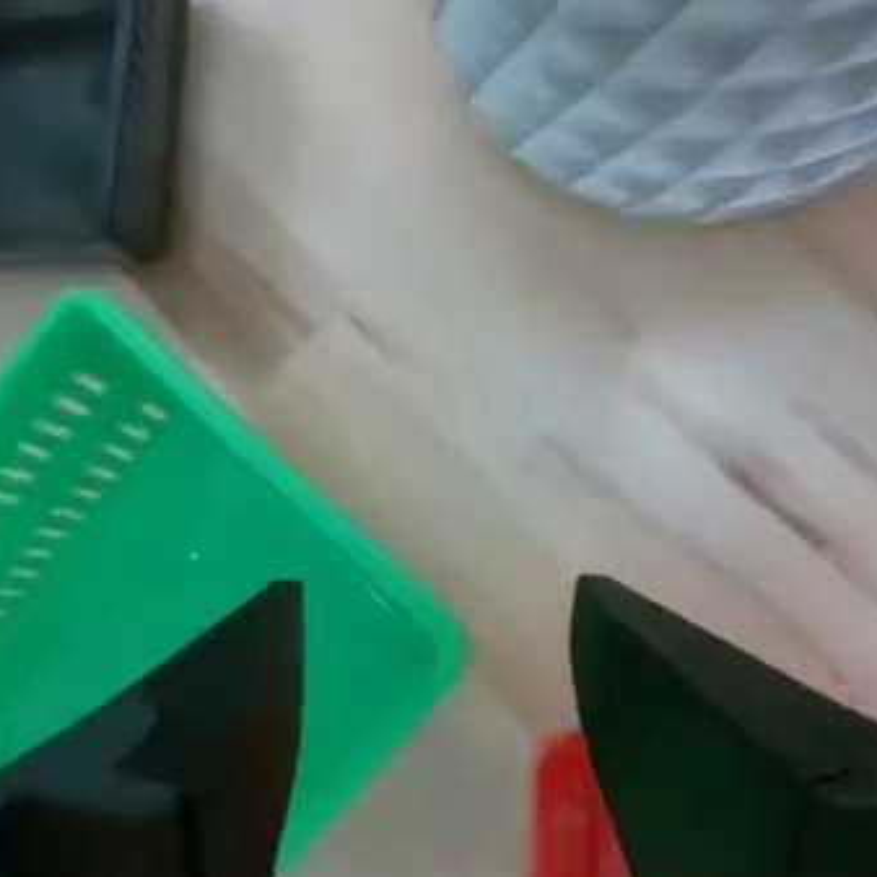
For the green basket at (105, 515) to end up horizontally centred in the image, which way sideways does it need to move? -> Right
Does pushing the gripper 6 cm ahead make its fingertips undershoot the green basket at (105, 515)? Yes or no? -> Yes
